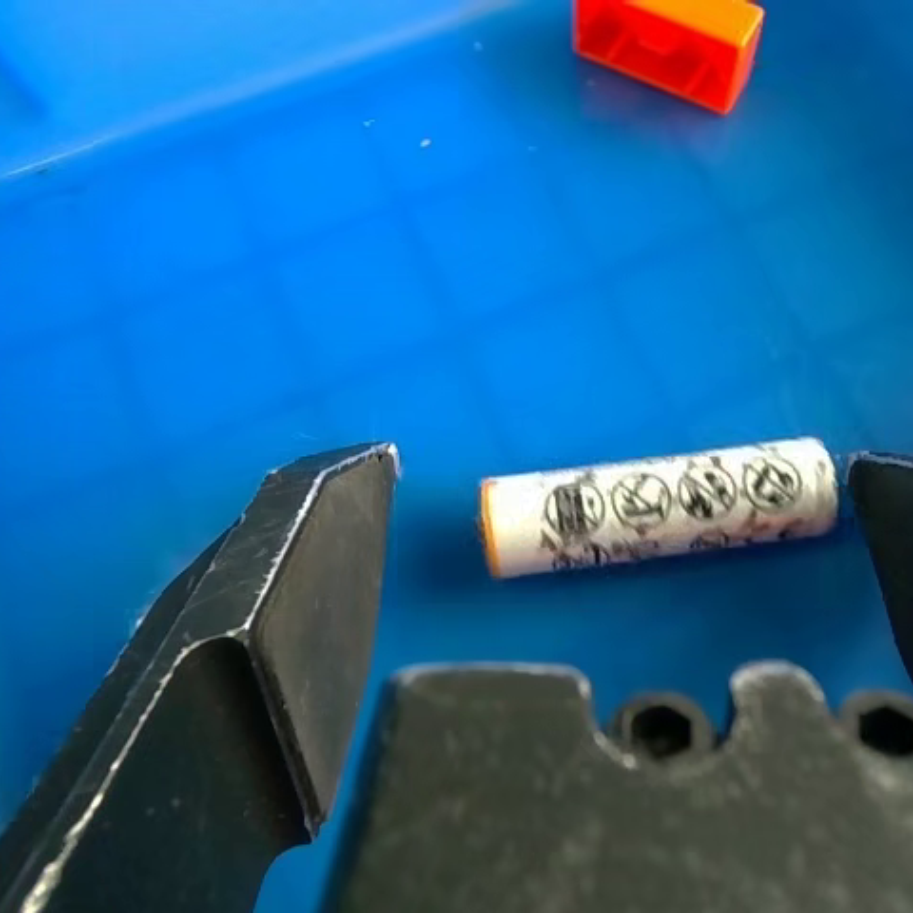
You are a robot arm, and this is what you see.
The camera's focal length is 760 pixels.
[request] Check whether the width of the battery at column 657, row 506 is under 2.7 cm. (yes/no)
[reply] Yes
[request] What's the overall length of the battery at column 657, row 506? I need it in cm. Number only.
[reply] 4.9
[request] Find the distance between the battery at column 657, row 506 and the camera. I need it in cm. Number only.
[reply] 10.1
